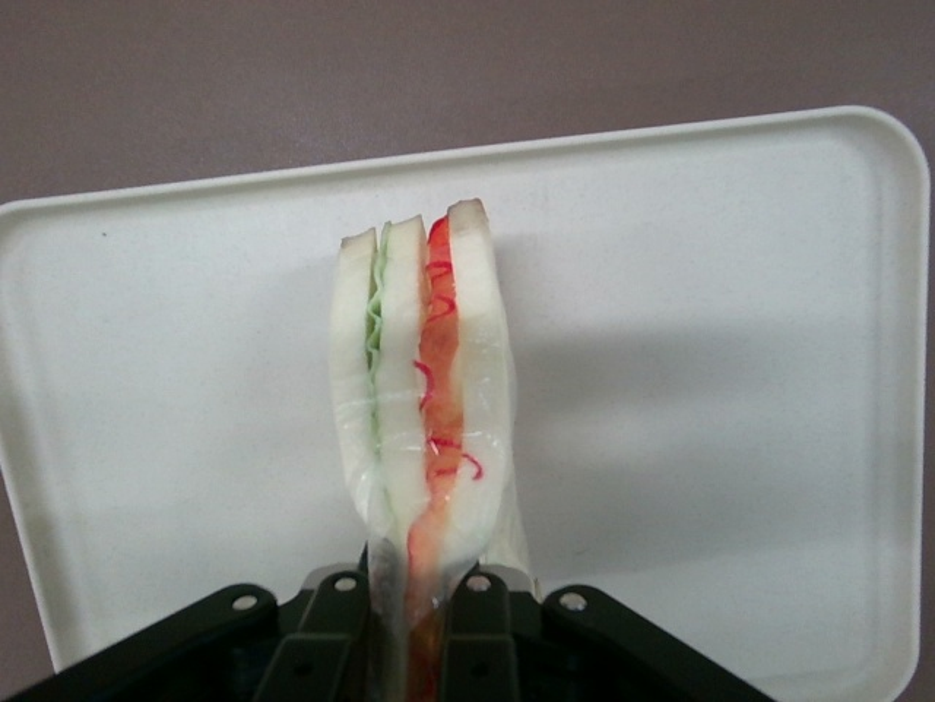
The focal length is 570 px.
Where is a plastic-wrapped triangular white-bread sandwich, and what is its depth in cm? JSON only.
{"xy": [424, 394], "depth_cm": 13.1}
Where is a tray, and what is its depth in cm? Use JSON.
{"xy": [716, 281], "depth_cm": 23.2}
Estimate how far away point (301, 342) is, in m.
0.234
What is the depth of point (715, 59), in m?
0.219
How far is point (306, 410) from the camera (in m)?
0.239
